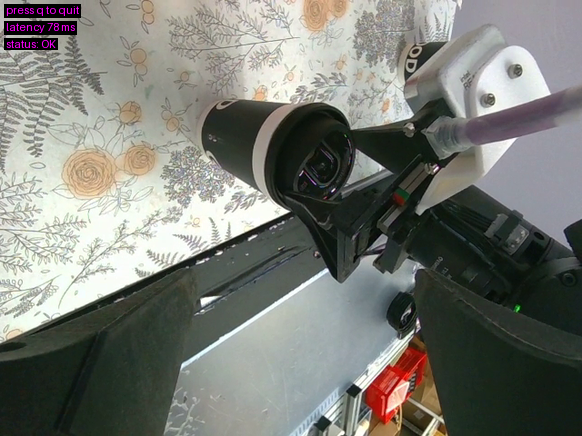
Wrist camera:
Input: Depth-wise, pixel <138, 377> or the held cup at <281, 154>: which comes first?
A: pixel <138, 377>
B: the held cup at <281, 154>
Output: A
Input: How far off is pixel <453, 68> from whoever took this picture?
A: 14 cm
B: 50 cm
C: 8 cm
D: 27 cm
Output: A
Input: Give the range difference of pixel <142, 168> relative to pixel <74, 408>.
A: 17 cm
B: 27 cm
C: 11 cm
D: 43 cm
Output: B
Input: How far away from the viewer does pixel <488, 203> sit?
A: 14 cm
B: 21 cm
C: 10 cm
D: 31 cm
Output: B
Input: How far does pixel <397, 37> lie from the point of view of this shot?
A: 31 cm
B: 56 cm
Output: B
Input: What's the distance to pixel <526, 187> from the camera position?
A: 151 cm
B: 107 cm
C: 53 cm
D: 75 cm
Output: D
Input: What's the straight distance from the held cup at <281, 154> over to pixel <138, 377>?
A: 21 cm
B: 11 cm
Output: A
